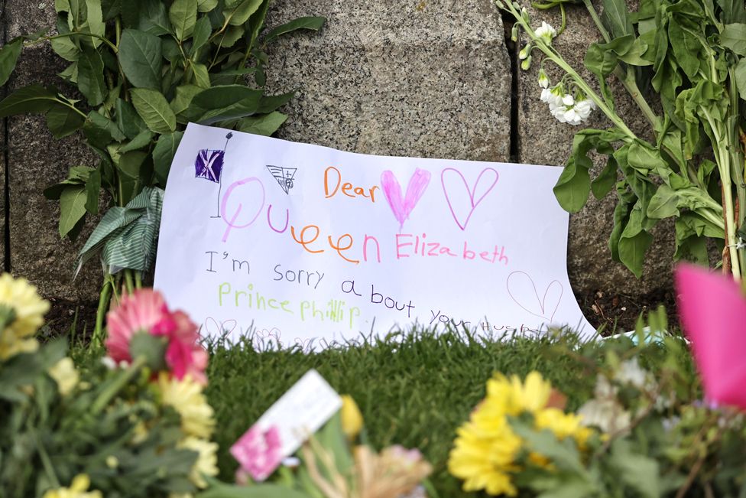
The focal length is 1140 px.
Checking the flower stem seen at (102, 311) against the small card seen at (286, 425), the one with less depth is the small card.
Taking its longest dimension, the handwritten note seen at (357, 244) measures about 335 mm.
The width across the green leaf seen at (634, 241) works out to 27 mm.
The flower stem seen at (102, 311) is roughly 7 mm across.
